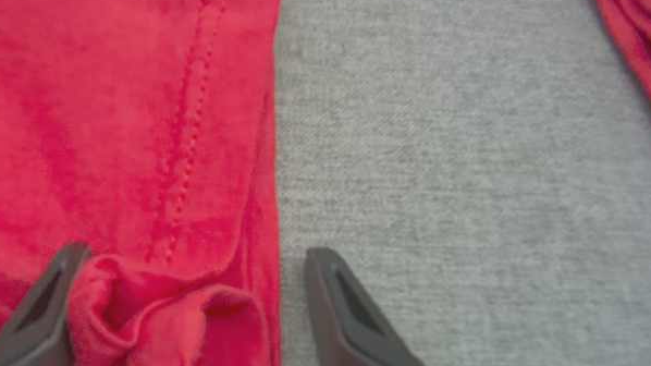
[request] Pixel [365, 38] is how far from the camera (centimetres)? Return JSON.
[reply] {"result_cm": 14.3}
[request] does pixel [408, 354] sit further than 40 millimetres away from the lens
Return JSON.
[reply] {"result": true}
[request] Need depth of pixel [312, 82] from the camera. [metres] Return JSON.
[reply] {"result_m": 0.131}
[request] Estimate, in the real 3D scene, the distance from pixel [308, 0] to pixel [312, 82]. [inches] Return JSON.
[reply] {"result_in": 1.1}
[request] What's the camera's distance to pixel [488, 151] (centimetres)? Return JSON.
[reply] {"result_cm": 13.1}
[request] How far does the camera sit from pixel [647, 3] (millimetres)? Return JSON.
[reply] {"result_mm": 165}
